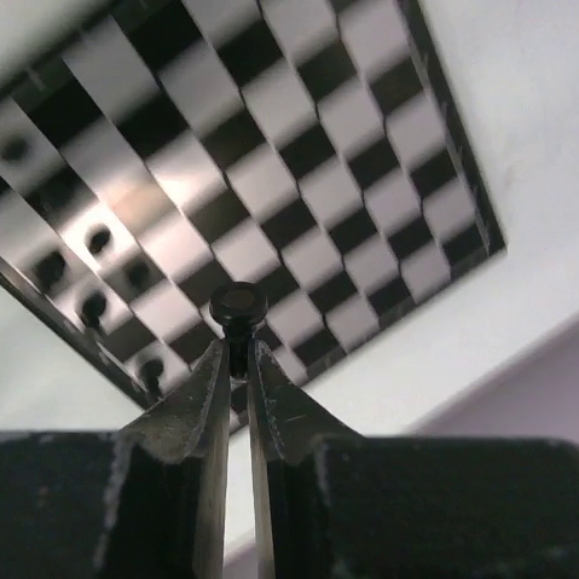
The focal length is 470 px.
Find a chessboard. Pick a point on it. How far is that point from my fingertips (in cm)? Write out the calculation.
Where the fingertips would meet: pixel (238, 345), depth: about 14.9 cm
Chessboard: pixel (192, 146), depth: about 25.9 cm
Ahead = object depth - fingertip depth = 25.9 - 14.9 = 11.0 cm
Right of the fingertips: about -2.6 cm
Down from the fingertips: about -9.6 cm
Distance = sqrt(ahead^2 + right^2 + down^2) = sqrt(11.0^2 + (-2.6)^2 + (-9.6)^2) = 14.8 cm
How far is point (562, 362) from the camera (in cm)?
46.7
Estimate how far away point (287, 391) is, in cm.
9.7
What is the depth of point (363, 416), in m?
0.411
